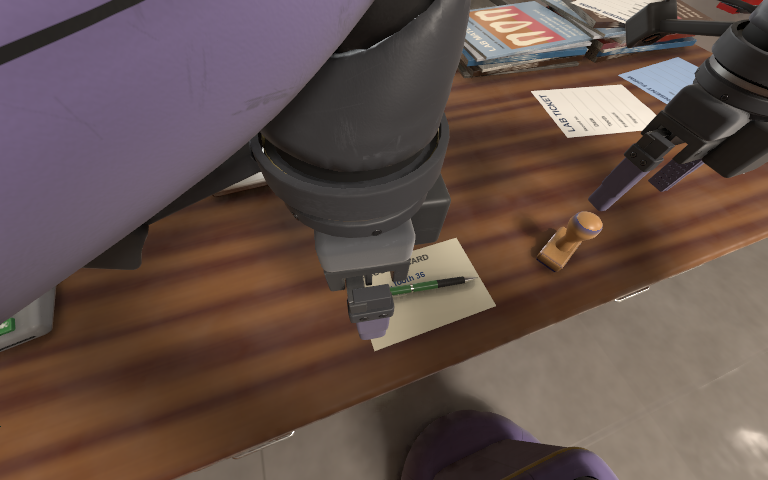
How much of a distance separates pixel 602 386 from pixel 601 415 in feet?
0.306

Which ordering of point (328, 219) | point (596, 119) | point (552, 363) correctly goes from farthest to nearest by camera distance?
point (552, 363)
point (596, 119)
point (328, 219)

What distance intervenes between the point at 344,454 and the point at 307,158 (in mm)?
1024

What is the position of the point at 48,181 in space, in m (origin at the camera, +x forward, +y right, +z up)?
(0.022, -0.026, 0.005)

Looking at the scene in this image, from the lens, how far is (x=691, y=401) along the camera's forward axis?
951 millimetres

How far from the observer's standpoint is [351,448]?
2.810 ft

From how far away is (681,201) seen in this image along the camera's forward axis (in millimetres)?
426

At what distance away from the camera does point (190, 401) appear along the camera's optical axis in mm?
270

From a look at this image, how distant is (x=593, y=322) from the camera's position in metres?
1.087

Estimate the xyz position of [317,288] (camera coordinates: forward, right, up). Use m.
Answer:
(0.335, -0.079, -0.058)

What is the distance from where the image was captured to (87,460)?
0.800 ft

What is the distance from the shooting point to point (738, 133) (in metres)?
0.187

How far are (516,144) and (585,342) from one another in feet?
3.080

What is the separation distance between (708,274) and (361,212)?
1810 mm

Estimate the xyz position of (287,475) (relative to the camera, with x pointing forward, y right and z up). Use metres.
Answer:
(0.818, -0.281, -0.685)

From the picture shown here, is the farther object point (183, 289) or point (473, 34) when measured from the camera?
point (473, 34)

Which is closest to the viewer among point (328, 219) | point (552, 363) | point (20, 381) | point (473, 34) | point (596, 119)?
point (328, 219)

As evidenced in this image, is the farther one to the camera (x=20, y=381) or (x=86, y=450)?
(x=20, y=381)

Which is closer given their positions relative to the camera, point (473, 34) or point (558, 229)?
point (558, 229)

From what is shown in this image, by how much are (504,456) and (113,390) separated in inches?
25.86

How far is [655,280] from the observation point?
0.356 m

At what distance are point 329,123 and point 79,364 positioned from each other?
395mm

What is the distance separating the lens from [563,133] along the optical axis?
1.660ft
